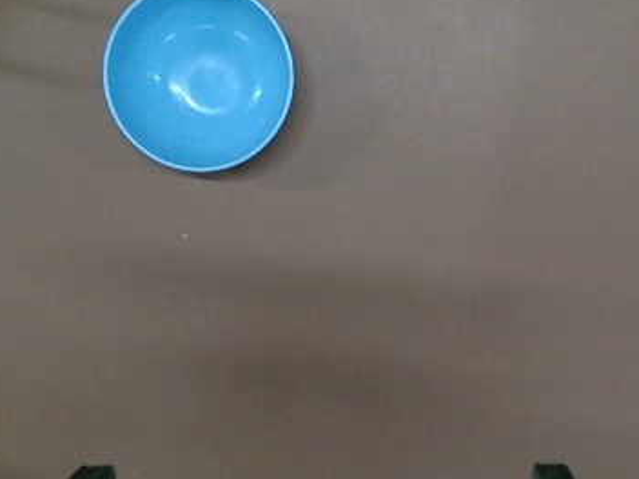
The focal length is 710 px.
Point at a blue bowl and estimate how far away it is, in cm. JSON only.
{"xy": [196, 64], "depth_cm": 53.0}
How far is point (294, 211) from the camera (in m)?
0.559
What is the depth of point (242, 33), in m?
0.521
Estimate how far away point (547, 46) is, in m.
0.546
